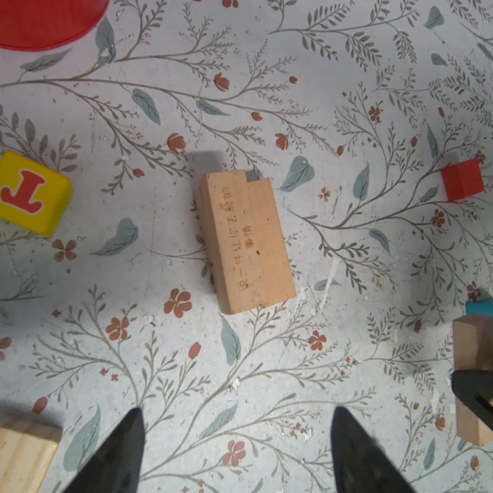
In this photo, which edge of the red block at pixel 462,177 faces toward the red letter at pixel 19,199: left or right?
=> left
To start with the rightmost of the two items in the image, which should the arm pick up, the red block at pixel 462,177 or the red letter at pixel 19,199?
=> the red block
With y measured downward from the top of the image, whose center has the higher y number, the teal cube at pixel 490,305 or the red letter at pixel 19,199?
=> the teal cube
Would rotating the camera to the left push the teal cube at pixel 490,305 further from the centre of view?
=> yes
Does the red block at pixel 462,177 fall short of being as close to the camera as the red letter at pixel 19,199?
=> yes
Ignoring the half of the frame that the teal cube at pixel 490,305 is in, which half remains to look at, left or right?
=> left
